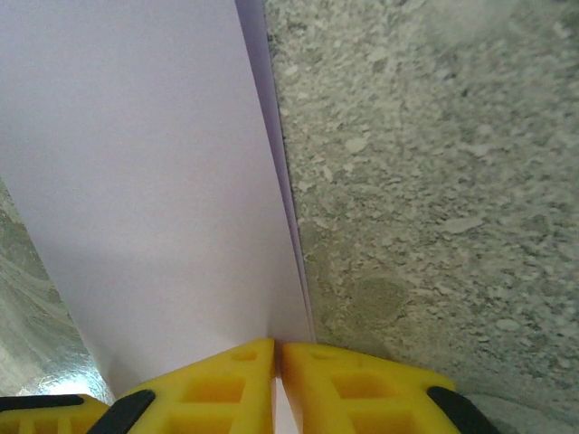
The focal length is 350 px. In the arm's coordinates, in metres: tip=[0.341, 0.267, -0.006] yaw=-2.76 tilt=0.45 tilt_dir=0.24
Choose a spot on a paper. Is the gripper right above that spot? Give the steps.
Paper: pixel (137, 167)
Spot straight below the gripper: (294, 351)
Gap right in the picture ≈ -0.042 m
Gap up in the picture ≈ 0.047 m
Picture right, in the arm's axes = (cos(yaw), sin(yaw)) = (cos(-2.76), sin(-2.76)) = (-0.928, -0.372)
Picture up, in the arm's axes = (-sin(yaw), cos(yaw)) = (0.372, -0.928)
Move = gap right × picture right + gap up × picture up = -0.042 × (-0.928, -0.372) + 0.047 × (0.372, -0.928) = (0.056, -0.028) m
New position = tip + move = (0.341, 0.267) + (0.056, -0.028) = (0.397, 0.239) m
Distance to move = √(0.056² + (-0.028)²) = 0.063 m
Lined up (within 0.02 m)? 0.063 ≥ 0.02, so no
